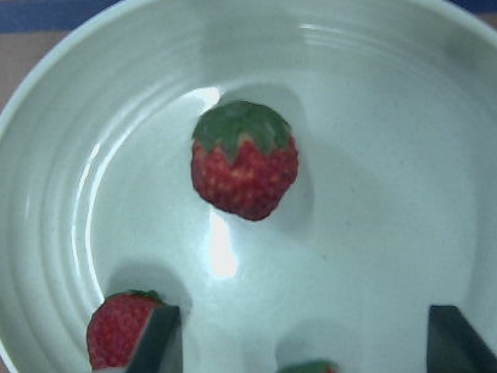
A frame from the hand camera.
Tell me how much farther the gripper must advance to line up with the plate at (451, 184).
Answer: Approximately 0.026 m.
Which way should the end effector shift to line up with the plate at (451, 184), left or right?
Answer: right
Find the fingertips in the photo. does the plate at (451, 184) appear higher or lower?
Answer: Higher.
